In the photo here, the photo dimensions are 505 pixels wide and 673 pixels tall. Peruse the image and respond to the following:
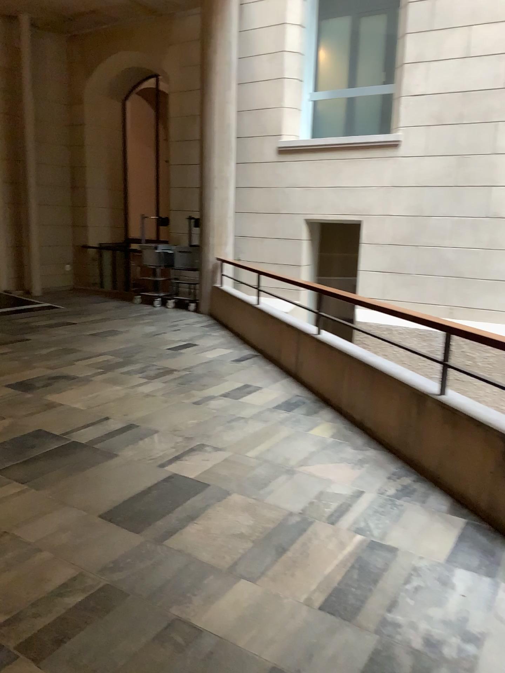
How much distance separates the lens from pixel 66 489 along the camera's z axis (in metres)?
3.10

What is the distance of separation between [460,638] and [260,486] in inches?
54.2

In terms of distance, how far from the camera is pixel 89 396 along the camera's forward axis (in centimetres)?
465

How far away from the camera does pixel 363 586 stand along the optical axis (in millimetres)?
2332

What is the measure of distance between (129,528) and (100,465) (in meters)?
0.78

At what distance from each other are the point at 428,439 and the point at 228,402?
5.84ft

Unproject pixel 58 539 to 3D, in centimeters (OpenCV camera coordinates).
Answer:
(-91, 95, 261)

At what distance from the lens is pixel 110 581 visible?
2.32 meters

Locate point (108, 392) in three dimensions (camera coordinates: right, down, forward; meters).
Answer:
(-1.24, 0.49, 4.78)

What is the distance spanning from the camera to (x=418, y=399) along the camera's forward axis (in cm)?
351

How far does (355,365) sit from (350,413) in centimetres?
38

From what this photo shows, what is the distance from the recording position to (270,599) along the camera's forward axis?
224cm

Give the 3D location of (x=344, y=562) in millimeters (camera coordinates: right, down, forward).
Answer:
(404, 1014, 2494)

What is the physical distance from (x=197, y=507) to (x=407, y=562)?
1.08 m

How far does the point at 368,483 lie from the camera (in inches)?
128

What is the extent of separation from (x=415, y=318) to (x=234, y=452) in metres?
1.44

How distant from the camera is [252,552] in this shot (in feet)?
8.38

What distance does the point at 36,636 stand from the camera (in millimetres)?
2010
